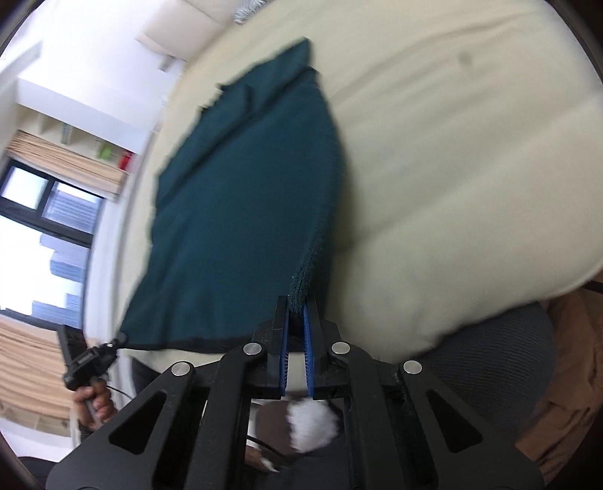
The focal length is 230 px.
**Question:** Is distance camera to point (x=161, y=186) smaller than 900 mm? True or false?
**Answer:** True

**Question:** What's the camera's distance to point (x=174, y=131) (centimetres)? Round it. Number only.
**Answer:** 69

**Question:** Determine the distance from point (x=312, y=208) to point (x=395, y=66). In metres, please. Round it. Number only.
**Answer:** 0.19

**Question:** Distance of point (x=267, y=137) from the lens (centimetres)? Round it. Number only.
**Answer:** 28

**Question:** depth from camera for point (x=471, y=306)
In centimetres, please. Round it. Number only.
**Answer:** 11

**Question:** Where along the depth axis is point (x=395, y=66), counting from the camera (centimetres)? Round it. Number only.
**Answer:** 18

